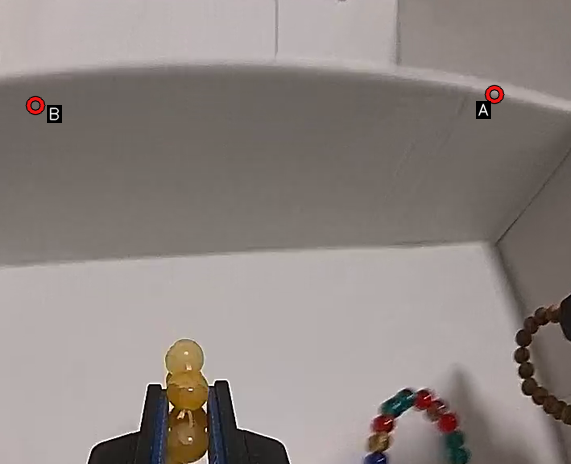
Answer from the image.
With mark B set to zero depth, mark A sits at 2.0 inches.
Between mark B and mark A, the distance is 7.6 inches.
